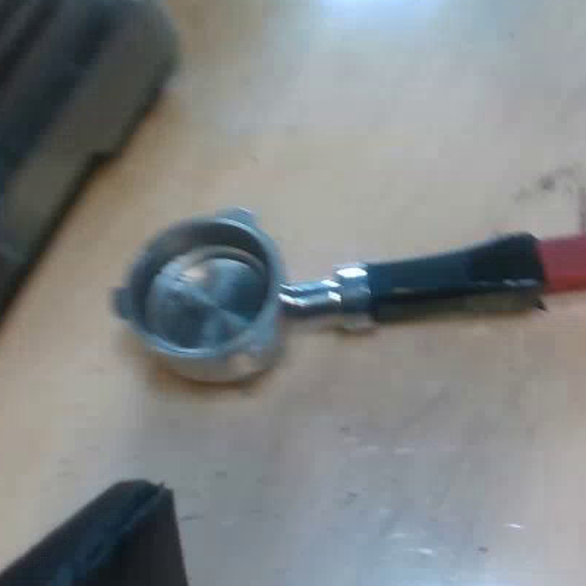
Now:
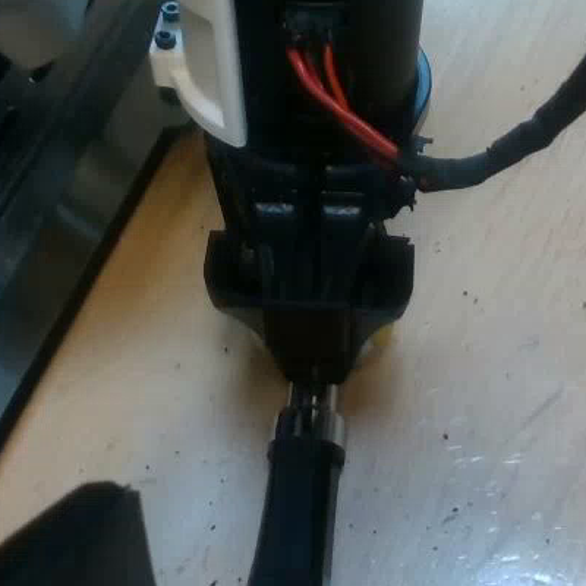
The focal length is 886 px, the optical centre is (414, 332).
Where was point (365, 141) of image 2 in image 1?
moved
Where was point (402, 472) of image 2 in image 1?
[305, 460]
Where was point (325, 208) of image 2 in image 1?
moved
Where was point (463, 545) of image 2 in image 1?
[358, 524]
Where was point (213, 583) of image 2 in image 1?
hidden
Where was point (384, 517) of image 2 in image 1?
[287, 501]
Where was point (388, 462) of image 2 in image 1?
[293, 451]
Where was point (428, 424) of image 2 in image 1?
[330, 417]
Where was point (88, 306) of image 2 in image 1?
[15, 310]
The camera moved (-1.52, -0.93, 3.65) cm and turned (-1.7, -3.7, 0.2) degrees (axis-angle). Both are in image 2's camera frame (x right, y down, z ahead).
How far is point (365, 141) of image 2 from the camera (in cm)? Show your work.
Same point in image 1: it moved, so can't triangulate
Estimated depth: about 21.2 cm
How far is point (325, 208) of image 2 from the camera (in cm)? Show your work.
Same point in image 1: it moved, so can't triangulate
Estimated depth: about 22.3 cm
